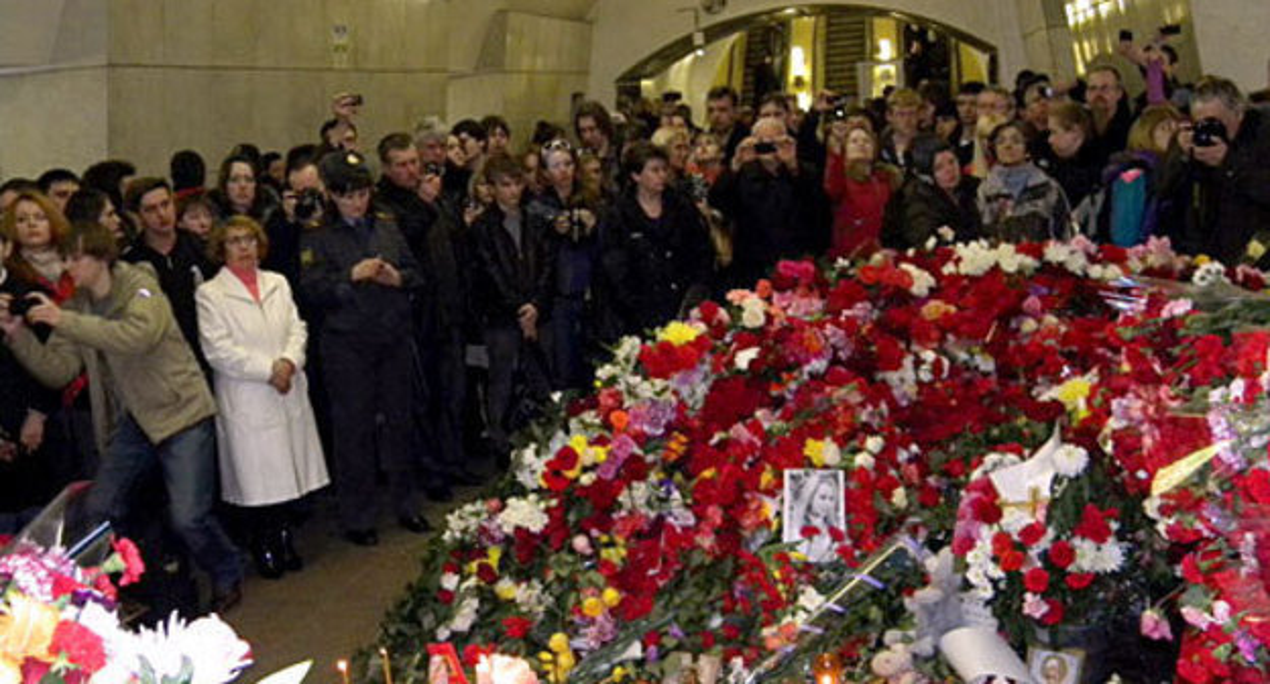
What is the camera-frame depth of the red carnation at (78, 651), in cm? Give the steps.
Opposite edges: (55, 628), (105, 664)
Actual span across the view: about 7.9 cm
Span in pixels = sqrt((105 - 55)^2 + (664 - 628)^2) = 62 px
Focal length: about 1930 px
Depth = focal length * actual span / span in pixels = 1930 * 7.9 / 62 = 245.9 cm
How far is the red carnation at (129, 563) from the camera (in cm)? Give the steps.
Opposite edges: (125, 537), (132, 584)
Actual span across the view: about 7.3 cm
Span in pixels = sqrt((132 - 125)^2 + (584 - 537)^2) = 48 px
Depth = focal length * actual span / span in pixels = 1930 * 7.3 / 48 = 293.5 cm
